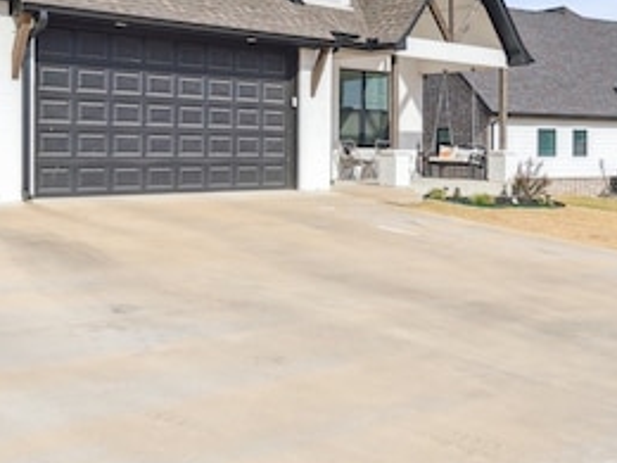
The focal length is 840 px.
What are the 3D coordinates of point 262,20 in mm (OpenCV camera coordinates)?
(-947, -4332, 16689)

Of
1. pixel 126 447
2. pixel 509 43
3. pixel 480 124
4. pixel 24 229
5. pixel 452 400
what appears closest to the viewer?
pixel 126 447

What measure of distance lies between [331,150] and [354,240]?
637 cm

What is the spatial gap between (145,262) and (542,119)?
25416 millimetres

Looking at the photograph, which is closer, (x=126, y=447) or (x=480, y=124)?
(x=126, y=447)

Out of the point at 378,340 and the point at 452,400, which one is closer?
the point at 452,400

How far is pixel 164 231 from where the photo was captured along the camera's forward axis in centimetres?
1212

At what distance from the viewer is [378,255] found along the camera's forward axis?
11.8m

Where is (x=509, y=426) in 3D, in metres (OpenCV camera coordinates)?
(1.33, 1.27, 5.88)

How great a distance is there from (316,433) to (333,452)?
0.30 m

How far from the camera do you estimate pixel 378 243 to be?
1270 cm

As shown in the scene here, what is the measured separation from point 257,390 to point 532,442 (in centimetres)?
190

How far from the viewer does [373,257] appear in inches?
456

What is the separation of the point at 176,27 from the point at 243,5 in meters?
2.30

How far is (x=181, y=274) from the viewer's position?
9661mm

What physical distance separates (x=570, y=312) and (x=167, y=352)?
4690mm

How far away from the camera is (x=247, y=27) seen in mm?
16113

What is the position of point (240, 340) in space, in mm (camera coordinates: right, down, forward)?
(-596, 925, 7410)

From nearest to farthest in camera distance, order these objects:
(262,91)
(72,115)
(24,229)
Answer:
(24,229)
(72,115)
(262,91)

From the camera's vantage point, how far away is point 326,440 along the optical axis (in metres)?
5.41

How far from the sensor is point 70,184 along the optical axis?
14.6 meters

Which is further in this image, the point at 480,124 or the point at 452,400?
the point at 480,124

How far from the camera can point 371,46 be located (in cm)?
2017
